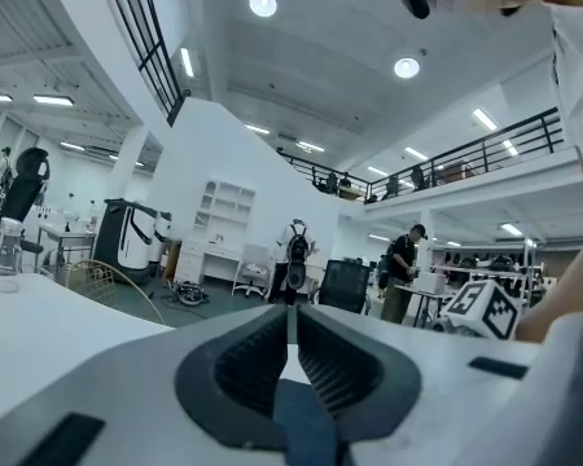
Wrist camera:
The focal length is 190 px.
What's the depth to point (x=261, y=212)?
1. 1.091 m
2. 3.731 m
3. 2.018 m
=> 2
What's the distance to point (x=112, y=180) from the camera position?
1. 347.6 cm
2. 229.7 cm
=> 2
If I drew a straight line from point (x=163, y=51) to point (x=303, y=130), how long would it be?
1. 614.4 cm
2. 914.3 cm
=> 1
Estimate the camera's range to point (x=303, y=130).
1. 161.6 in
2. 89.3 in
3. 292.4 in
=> 3
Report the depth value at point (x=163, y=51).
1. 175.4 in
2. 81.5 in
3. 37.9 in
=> 2
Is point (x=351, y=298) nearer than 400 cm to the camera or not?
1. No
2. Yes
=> 2
